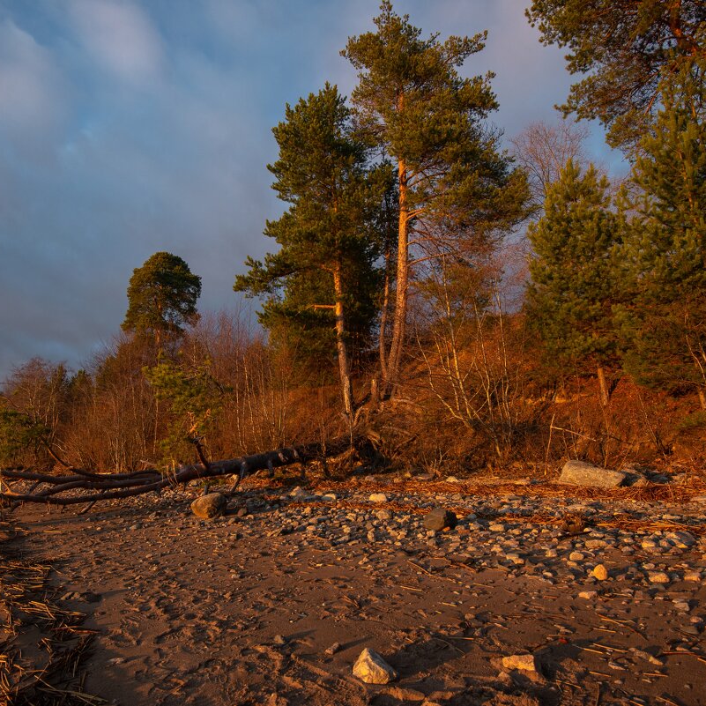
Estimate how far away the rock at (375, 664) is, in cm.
263.3
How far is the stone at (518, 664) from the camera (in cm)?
263.3
